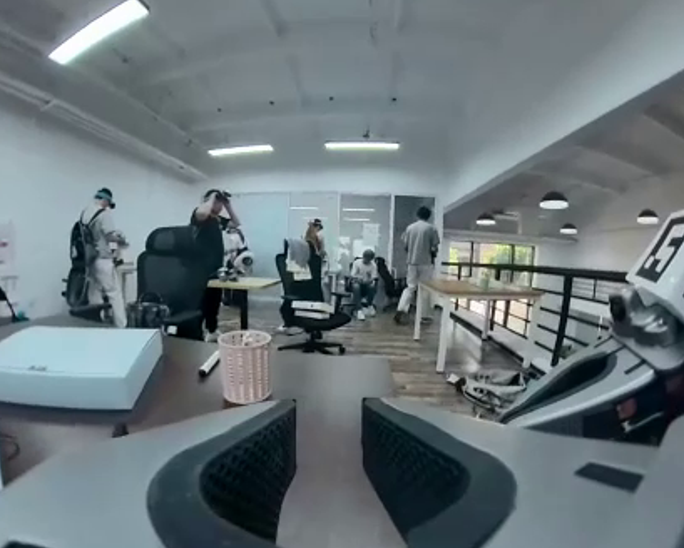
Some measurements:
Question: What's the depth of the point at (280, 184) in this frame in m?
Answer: 5.15

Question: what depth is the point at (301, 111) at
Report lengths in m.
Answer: 4.13

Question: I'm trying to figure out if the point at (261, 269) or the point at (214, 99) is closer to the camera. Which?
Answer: point at (214, 99)

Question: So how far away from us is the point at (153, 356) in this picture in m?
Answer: 0.43

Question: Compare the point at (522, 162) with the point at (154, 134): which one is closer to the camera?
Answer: point at (522, 162)

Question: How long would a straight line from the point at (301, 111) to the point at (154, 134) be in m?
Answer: 2.66

